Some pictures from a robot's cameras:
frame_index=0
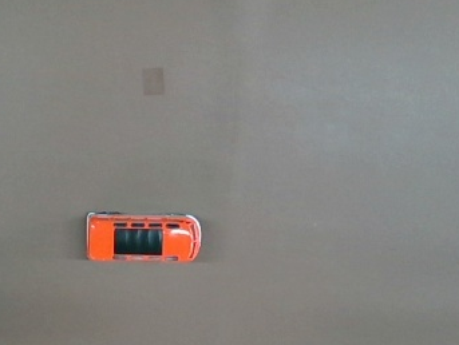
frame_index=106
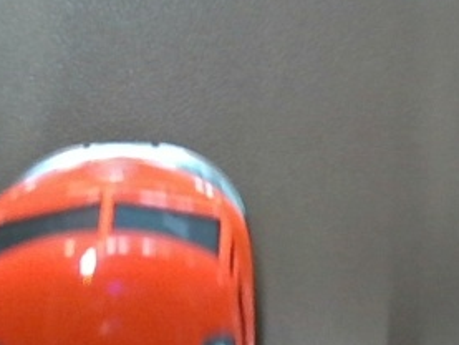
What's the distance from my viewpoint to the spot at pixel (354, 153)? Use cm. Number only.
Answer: 15
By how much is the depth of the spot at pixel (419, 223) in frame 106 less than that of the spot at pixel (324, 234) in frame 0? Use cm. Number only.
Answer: 47
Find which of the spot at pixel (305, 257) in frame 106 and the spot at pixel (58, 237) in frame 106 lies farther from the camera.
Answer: spot at pixel (305, 257) in frame 106
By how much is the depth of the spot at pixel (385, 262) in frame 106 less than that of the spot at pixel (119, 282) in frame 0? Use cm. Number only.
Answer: 43
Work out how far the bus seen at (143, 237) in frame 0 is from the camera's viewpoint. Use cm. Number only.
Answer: 53
